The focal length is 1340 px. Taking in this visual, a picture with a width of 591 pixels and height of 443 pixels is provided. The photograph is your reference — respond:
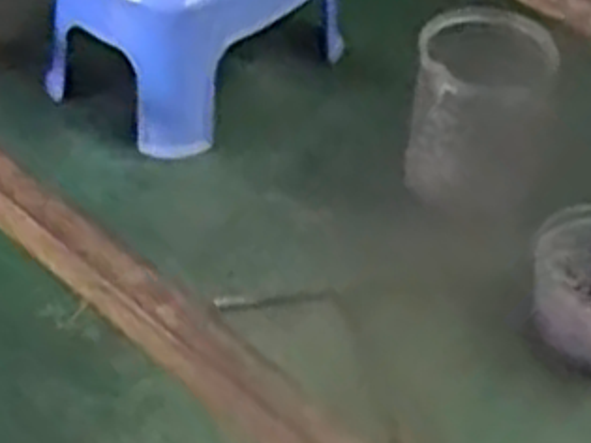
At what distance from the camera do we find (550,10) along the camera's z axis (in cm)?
107.5

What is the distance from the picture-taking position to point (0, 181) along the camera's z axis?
2.714ft

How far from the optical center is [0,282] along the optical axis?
1.01 metres

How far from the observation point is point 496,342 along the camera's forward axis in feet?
2.80

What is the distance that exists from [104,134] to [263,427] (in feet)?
1.69

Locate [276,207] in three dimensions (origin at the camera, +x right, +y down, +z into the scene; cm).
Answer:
(-1.5, -1.1, 106.3)

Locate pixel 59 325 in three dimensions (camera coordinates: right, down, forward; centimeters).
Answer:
(-17.4, 7.7, 97.9)

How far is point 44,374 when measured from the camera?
0.96m

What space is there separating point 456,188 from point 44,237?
375 millimetres

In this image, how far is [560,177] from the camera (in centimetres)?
100.1

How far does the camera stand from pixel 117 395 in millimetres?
942

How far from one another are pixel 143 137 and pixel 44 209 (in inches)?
11.43

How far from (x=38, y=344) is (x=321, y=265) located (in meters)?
0.22

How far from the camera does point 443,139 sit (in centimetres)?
104.6

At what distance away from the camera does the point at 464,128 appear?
103.5 centimetres

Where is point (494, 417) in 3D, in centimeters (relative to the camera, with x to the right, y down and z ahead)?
(12.4, 12.3, 85.4)
